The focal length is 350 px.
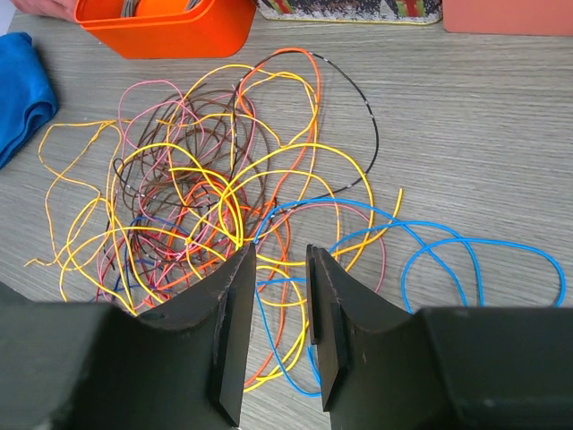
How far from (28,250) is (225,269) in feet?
1.347

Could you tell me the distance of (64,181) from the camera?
40.6 cm

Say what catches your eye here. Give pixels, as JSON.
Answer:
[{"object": "cables", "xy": [207, 198]}]

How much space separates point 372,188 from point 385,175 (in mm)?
13

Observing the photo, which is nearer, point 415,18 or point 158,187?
point 415,18

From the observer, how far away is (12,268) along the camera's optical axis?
412 millimetres

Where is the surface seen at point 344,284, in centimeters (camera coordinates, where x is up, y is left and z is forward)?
(-2.0, -1.6, 9.9)

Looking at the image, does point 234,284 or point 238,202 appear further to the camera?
point 238,202

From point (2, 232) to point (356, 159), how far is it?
1.480ft

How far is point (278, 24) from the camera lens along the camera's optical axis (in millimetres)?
321

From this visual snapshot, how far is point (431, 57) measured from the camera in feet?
0.838

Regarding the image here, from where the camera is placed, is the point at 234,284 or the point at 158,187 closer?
the point at 234,284

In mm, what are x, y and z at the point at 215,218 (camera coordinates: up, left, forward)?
(-3, 63, 305)

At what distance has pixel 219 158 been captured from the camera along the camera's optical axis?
309 millimetres

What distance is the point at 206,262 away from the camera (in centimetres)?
28.2

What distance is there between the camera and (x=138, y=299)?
1.052 feet

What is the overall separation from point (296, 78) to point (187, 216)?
15.5 centimetres

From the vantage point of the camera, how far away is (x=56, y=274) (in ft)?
1.236
